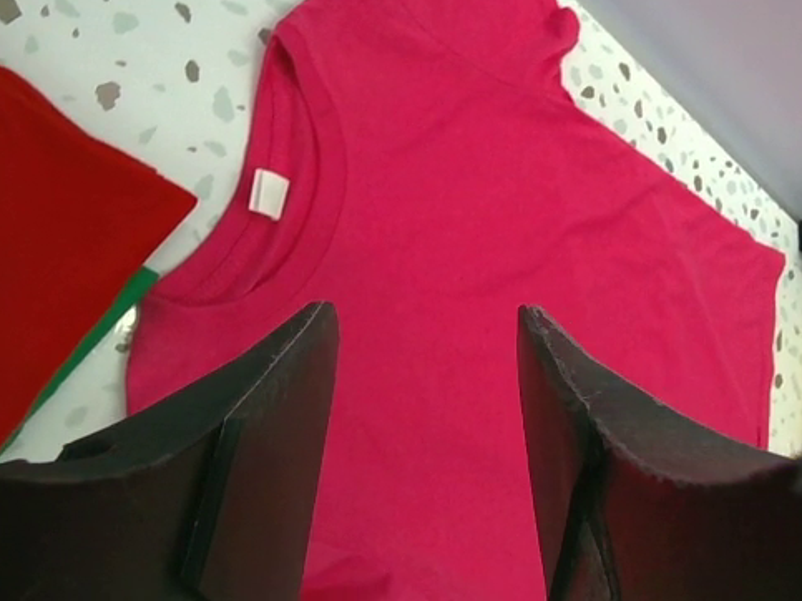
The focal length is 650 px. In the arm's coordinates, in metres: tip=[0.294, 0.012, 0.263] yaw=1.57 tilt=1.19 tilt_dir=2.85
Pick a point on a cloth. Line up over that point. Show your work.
Cloth: at (39, 219)
Where the gripper would land: (168, 353)
Error right in the image ≈ -0.070 m
Error up in the image ≈ 0.056 m
Image right, in the arm's axes = (cos(yaw), sin(yaw)) = (cos(1.57), sin(1.57)) = (0.001, 1.000)
Image up, in the arm's axes = (-sin(yaw), cos(yaw)) = (-1.000, 0.001)
Move = error right · image right + error up · image up = -0.070 · (0.001, 1.000) + 0.056 · (-1.000, 0.001) = (-0.056, -0.070) m
Goal = tip + move = (0.294, 0.012) + (-0.056, -0.070) = (0.238, -0.058) m
Distance to move = √((-0.056)² + (-0.070)²) = 0.090 m
Lined up before the move (within 0.02 m)? 0.090 ≥ 0.02, so no
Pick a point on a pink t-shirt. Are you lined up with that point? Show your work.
Pink t-shirt: at (455, 195)
Where the gripper would land: (168, 353)
Error right in the image ≈ 0.191 m
Error up in the image ≈ 0.121 m
Image right, in the arm's axes = (cos(yaw), sin(yaw)) = (cos(1.57), sin(1.57)) = (0.001, 1.000)
Image up, in the arm's axes = (-sin(yaw), cos(yaw)) = (-1.000, 0.001)
Move = error right · image right + error up · image up = 0.191 · (0.001, 1.000) + 0.121 · (-1.000, 0.001) = (-0.121, 0.191) m
Goal = tip + move = (0.294, 0.012) + (-0.121, 0.191) = (0.173, 0.203) m
Distance to move = √((-0.121)² + 0.191²) = 0.226 m
Lined up (within 0.02 m)? 0.226 ≥ 0.02, so no
